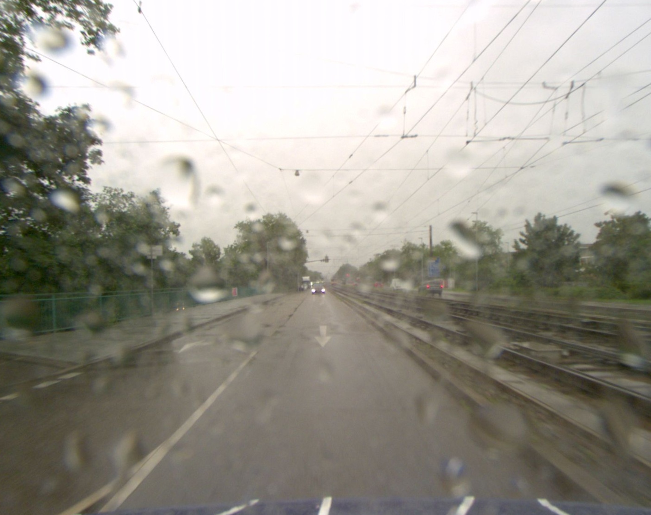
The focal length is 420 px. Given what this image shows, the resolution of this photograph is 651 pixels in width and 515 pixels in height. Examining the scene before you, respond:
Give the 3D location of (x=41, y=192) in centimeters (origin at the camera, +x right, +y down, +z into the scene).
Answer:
(-1086, -245, 1636)

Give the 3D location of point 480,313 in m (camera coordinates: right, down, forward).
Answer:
(7.53, 2.78, 20.28)

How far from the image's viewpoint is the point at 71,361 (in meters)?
9.72

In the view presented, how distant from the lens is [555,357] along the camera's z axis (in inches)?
318

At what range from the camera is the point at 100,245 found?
64.4 ft

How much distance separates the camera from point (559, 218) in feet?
109

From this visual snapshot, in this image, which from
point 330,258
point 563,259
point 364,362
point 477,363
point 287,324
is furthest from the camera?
point 330,258

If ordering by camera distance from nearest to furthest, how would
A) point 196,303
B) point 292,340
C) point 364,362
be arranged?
1. point 364,362
2. point 292,340
3. point 196,303

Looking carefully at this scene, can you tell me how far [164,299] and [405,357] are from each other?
17274 millimetres

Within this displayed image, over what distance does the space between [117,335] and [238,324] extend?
4.75m

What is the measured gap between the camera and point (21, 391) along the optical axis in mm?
7446

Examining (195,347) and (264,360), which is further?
(195,347)

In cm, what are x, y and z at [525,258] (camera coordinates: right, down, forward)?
(1548, 15, 3260)

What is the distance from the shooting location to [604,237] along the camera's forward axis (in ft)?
134

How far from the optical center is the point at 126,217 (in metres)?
21.0

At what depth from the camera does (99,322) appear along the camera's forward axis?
1574 centimetres

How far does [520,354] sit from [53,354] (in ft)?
35.9

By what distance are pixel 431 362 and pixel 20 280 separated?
18398mm

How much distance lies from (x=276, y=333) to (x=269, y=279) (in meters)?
65.5

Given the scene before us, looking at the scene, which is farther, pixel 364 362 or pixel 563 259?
pixel 563 259

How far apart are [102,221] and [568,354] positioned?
21.8 m

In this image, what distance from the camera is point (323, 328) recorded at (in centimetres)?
1504

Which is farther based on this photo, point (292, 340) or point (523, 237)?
point (523, 237)
